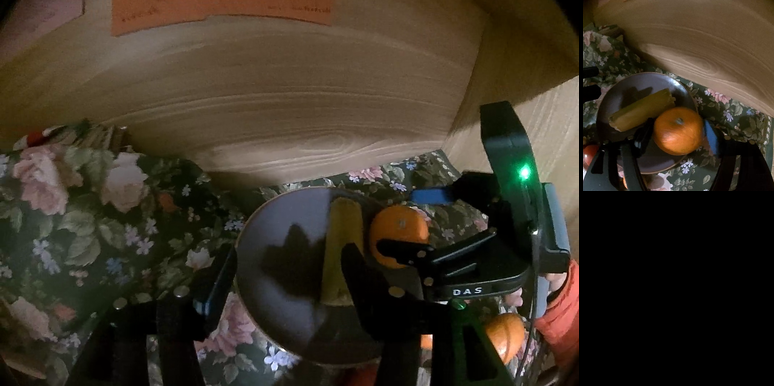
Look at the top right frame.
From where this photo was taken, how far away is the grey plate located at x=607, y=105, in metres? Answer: That's 0.143 metres.
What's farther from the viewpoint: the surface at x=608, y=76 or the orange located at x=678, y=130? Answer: The surface at x=608, y=76, it's more distant.
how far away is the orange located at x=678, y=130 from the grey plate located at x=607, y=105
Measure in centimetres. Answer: Straight line: 16.0 centimetres.
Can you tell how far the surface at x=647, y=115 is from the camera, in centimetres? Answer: It's roughly 12.7 centimetres from the lens.
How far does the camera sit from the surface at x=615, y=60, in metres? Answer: That's 0.174 metres.
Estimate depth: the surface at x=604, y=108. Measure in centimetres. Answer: It's roughly 13.7 centimetres from the lens.
